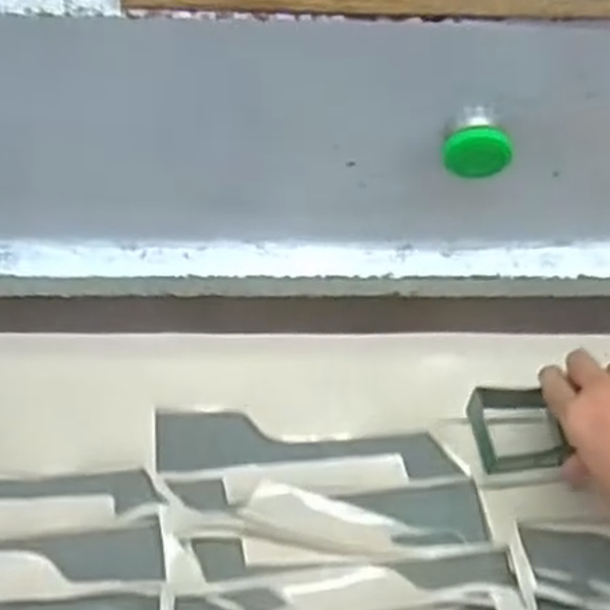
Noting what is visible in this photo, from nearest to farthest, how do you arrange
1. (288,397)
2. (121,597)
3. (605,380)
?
(605,380)
(121,597)
(288,397)

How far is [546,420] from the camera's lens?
548mm

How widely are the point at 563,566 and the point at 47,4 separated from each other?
457 mm

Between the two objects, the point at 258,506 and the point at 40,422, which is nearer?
the point at 258,506

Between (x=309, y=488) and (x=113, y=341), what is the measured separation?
0.181 meters

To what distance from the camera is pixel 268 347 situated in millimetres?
628

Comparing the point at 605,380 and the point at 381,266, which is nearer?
the point at 605,380

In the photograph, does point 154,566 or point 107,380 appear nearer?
point 154,566

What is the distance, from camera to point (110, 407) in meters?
0.633

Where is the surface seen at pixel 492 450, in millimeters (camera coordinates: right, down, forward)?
(120, 92, 547)

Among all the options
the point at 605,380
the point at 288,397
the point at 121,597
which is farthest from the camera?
the point at 288,397

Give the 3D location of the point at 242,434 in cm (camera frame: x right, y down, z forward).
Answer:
(-4.3, 9.0, 61.8)

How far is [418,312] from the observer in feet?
2.007

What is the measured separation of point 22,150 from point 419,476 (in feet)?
1.484

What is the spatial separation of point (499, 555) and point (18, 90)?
1.803 feet

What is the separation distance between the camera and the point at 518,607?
53.9cm

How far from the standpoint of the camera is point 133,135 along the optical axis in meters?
0.799

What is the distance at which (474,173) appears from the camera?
1.536ft

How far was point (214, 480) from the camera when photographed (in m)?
0.599

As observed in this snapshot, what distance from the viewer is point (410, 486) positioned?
0.594m

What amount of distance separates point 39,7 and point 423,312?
324mm

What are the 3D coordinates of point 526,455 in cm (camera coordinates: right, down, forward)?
(14.2, 9.6, 55.0)

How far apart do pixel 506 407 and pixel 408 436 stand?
85 mm
